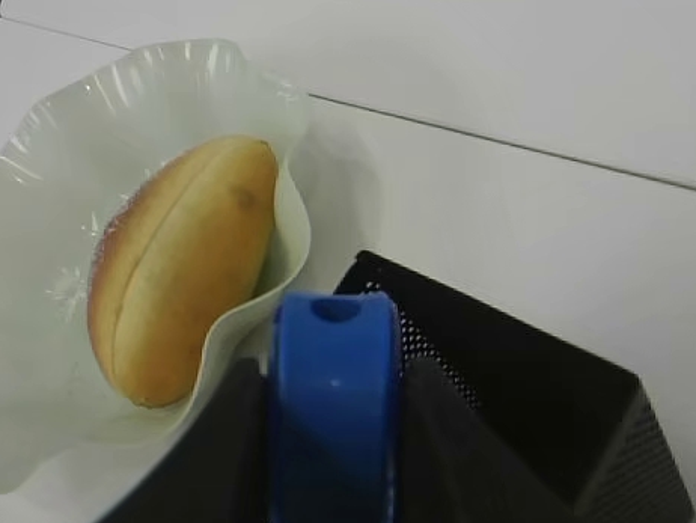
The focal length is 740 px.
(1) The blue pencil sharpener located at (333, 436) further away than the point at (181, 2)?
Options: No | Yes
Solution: No
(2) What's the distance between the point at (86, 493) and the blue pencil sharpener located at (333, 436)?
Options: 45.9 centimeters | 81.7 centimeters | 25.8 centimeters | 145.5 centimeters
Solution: 25.8 centimeters
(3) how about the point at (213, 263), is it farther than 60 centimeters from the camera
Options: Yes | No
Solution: No
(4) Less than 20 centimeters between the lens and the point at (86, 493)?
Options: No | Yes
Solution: No
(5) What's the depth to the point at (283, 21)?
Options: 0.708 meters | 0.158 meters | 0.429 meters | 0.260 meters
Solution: 0.429 meters
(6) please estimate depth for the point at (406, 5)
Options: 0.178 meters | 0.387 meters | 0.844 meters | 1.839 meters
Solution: 0.387 meters
